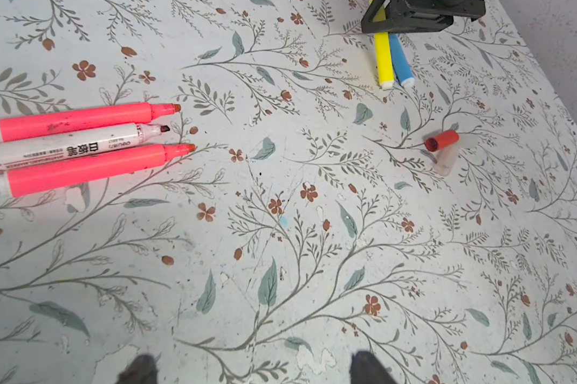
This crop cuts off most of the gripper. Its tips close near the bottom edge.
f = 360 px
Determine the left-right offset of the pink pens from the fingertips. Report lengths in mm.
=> 112mm to the left.
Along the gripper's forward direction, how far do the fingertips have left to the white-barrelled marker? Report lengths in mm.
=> 148mm.
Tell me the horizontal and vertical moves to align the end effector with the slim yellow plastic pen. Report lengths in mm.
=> 148mm to the right and 2mm up.
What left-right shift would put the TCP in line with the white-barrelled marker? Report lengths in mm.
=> 120mm to the left.
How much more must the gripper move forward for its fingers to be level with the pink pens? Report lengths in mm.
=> 170mm.
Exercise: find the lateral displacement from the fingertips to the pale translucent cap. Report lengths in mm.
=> 201mm to the right.
